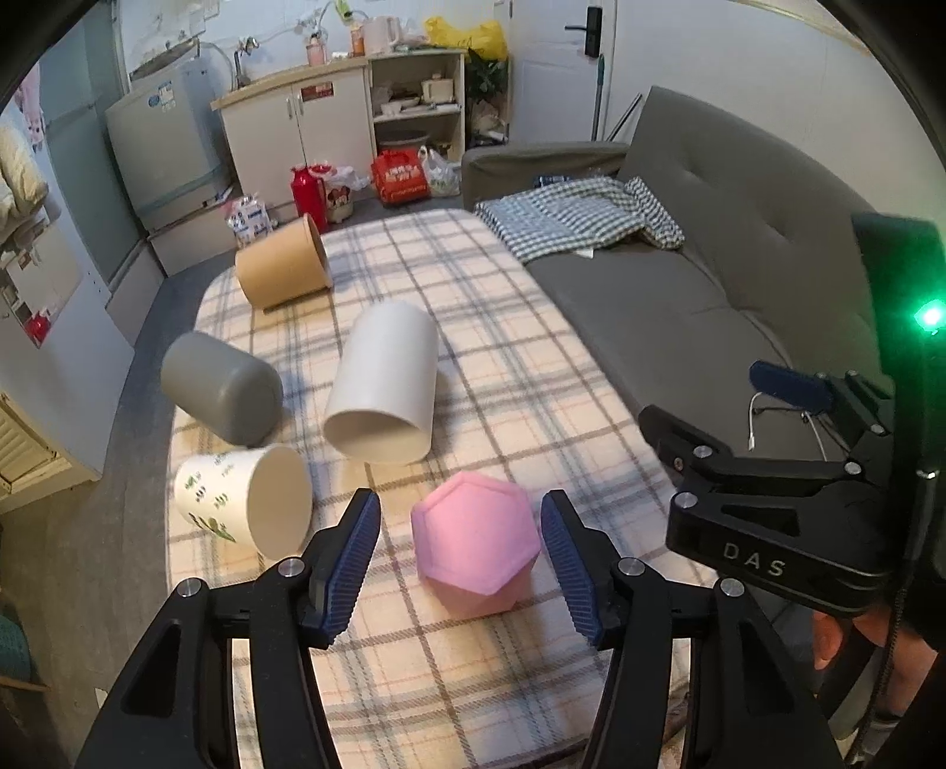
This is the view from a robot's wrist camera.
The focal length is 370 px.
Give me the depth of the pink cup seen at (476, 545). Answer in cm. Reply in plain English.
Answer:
From the viewpoint of this photo, the pink cup seen at (476, 545) is 13.2 cm away.
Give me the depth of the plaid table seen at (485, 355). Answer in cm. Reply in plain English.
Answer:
From the viewpoint of this photo, the plaid table seen at (485, 355) is 31.2 cm away.
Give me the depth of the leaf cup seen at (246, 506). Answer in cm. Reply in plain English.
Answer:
From the viewpoint of this photo, the leaf cup seen at (246, 506) is 16.5 cm away.
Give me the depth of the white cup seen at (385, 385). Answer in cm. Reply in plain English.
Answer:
From the viewpoint of this photo, the white cup seen at (385, 385) is 21.1 cm away.
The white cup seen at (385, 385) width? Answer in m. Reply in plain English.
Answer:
The width across the white cup seen at (385, 385) works out to 0.066 m.
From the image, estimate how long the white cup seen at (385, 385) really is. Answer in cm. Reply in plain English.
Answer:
The actual length of the white cup seen at (385, 385) is close to 11.9 cm.
